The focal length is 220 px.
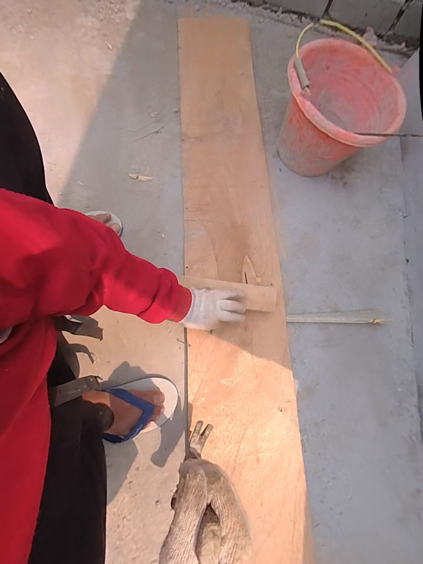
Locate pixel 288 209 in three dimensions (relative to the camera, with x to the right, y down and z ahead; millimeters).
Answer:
(216, -203, 626)

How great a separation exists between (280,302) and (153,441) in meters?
0.410

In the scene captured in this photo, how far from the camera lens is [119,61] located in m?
0.694

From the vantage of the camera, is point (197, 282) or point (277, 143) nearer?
point (197, 282)

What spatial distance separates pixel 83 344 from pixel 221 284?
0.337 m

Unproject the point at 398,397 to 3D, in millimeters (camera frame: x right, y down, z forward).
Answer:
(451, 279, 541)

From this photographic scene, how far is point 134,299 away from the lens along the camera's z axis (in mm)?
330

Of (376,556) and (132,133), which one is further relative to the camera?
(132,133)

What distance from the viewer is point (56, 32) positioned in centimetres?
70.1

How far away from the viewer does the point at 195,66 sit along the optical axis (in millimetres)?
682

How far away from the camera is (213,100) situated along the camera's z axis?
2.159ft

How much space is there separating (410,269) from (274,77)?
2.403ft

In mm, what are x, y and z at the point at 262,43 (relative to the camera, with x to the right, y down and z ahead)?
(177, -824, 775)

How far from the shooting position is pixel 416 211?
65.2 centimetres

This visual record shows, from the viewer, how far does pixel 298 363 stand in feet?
1.775

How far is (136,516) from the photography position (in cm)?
43.8

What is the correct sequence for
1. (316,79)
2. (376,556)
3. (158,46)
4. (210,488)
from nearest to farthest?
(210,488), (376,556), (316,79), (158,46)

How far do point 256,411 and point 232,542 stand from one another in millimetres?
309

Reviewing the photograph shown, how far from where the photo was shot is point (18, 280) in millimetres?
174

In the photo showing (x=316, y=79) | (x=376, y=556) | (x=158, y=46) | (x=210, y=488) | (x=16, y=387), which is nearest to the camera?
(x=16, y=387)

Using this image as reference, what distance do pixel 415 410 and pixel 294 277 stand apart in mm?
419

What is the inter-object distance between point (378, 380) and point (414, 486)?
219 millimetres

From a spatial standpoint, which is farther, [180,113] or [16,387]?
[180,113]
